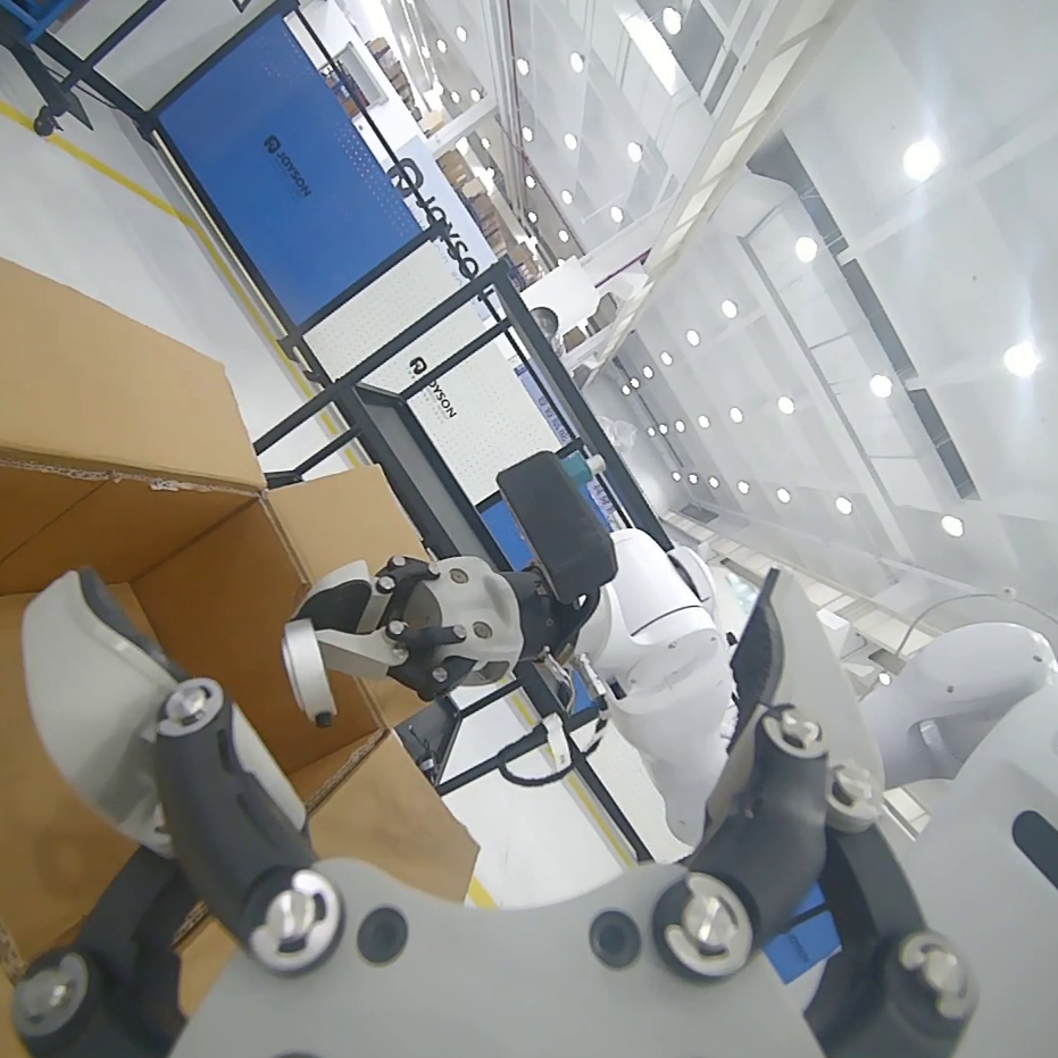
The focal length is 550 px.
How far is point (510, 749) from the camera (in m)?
1.088
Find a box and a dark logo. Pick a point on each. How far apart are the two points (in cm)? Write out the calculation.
Box: pixel (1, 432), depth ≈ 24.3 cm
Dark logo: pixel (274, 144), depth ≈ 280.4 cm
Difference across the image ≈ 234.2 cm
Depth difference = 280.4 - 24.3 = 256.1 cm
Distance = sqrt(difference across the image^2 + depth difference^2) = sqrt(234.2^2 + 256.1^2) = 347.0 cm
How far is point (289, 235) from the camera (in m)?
2.900
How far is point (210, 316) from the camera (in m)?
2.391
